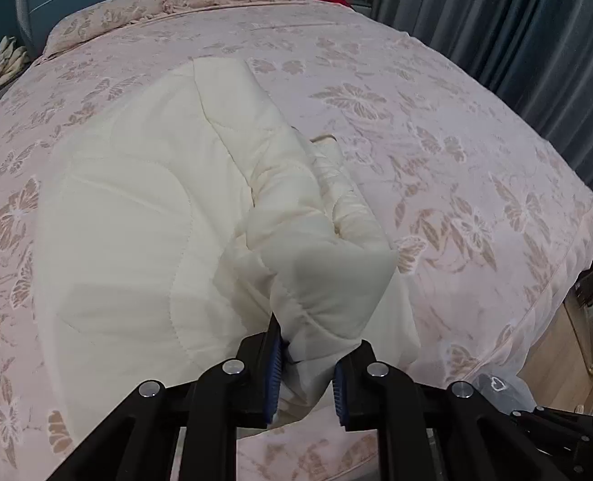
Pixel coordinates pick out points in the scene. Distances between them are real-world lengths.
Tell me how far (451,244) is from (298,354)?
267 millimetres

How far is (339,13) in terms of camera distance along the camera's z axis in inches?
37.34

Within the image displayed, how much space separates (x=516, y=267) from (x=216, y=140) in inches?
14.20

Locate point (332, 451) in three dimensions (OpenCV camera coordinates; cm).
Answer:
(2.7, 16.9, 17.4)

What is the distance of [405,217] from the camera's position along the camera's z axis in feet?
0.978

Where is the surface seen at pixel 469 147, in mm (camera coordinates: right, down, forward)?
(305, -167, 408)

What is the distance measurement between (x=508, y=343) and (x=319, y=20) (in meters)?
1.132

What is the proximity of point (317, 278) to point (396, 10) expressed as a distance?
1974 millimetres

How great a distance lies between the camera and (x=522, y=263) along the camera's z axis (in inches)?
10.94

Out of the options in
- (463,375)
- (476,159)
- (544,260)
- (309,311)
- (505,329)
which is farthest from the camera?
(476,159)

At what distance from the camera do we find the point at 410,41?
0.793 meters

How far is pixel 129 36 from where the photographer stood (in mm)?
691

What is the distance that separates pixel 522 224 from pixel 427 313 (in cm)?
24.8

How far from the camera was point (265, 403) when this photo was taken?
6.3 cm

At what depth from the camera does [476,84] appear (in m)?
0.638

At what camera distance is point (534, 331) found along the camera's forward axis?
24.0 centimetres

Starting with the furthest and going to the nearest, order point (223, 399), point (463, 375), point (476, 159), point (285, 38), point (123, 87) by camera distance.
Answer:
1. point (285, 38)
2. point (123, 87)
3. point (476, 159)
4. point (463, 375)
5. point (223, 399)

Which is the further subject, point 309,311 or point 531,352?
point 531,352

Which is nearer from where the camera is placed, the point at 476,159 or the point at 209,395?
the point at 209,395

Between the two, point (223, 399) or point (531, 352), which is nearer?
point (223, 399)

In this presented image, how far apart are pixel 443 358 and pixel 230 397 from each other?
0.224m

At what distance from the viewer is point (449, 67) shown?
67.9cm

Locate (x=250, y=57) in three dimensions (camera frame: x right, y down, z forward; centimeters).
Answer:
(-10.7, -41.5, 52.9)
